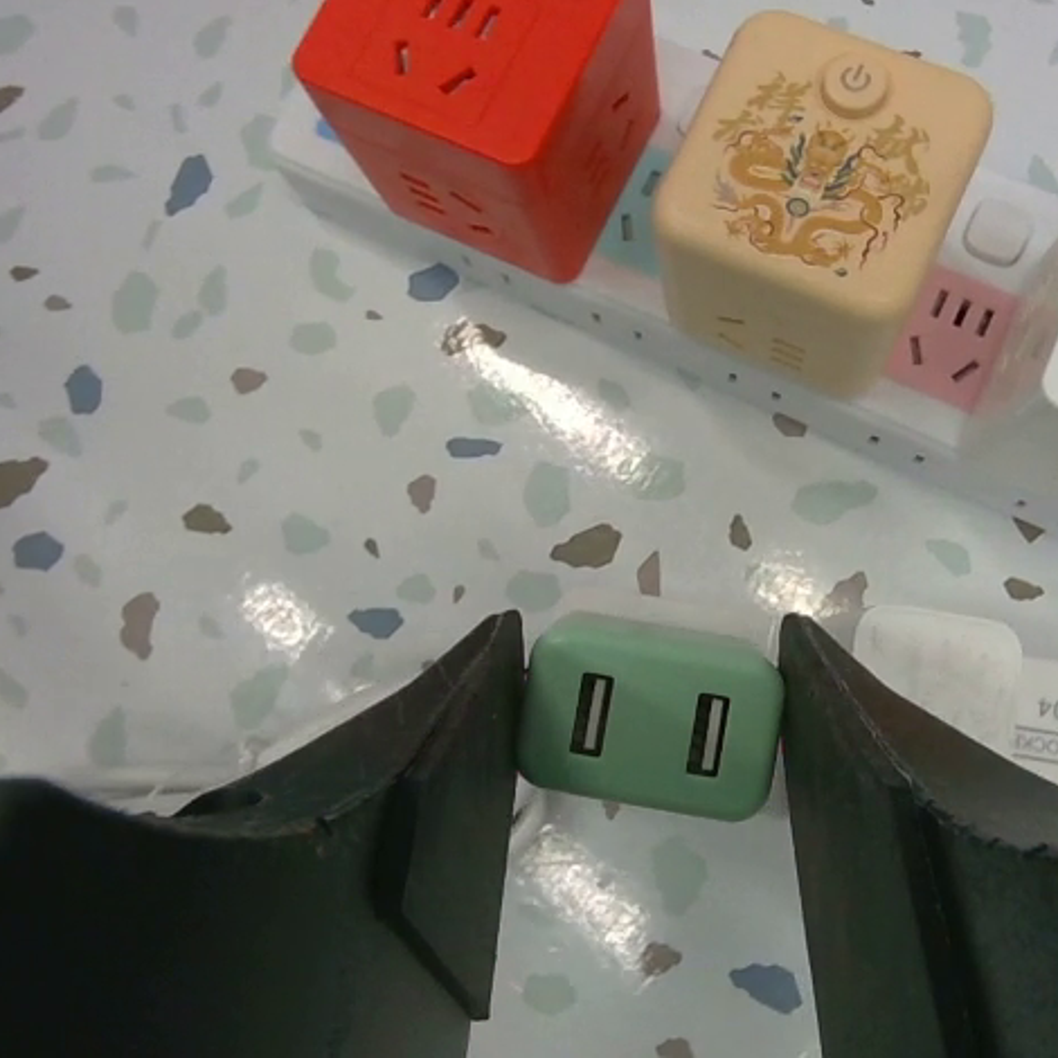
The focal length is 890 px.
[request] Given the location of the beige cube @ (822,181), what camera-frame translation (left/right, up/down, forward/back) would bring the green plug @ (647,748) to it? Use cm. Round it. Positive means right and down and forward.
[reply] (3, -10, 4)
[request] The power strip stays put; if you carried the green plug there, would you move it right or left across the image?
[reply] right
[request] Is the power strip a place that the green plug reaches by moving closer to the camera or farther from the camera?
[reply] farther
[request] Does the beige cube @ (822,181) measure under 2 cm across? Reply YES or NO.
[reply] NO
